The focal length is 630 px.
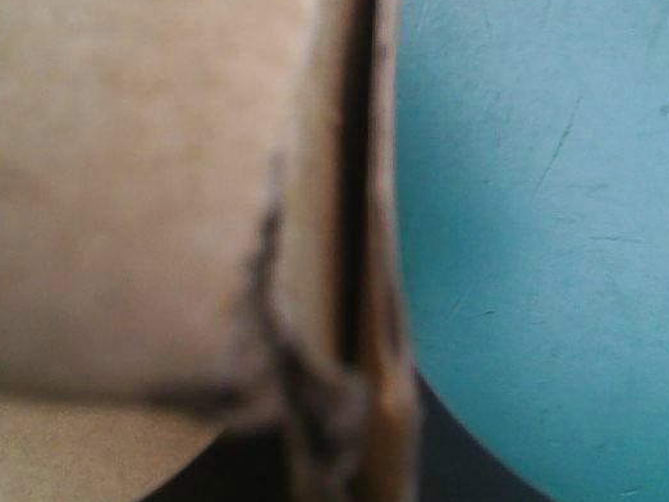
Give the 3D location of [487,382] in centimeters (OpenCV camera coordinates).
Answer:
(6.5, 5.5, 27.3)

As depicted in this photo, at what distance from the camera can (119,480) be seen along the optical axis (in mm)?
175

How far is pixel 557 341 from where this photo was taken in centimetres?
26.5

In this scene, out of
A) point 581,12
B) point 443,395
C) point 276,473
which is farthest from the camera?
point 443,395

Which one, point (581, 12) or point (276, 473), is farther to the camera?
point (581, 12)

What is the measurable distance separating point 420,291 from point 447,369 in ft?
0.116

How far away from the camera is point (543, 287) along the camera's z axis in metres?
0.263

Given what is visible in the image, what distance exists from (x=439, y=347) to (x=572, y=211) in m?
0.079

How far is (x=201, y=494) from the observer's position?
0.069 metres

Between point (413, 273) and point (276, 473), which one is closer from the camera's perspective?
point (276, 473)

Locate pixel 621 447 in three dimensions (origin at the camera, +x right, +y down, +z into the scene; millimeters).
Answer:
(117, 80, 268)

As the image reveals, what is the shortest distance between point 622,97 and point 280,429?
218 millimetres

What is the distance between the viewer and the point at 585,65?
0.807 ft

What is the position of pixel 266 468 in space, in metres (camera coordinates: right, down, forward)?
(-0.008, 0.025, 0.075)

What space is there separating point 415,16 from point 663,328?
6.32 inches

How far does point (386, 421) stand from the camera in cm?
8.7

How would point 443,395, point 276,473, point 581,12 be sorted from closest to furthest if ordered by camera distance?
point 276,473 < point 581,12 < point 443,395

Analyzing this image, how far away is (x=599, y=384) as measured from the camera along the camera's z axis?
0.265 meters

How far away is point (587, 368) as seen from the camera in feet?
0.870

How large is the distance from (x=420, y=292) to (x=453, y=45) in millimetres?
104

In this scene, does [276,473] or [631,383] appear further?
[631,383]

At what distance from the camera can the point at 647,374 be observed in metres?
0.262

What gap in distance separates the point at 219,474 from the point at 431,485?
0.024 meters
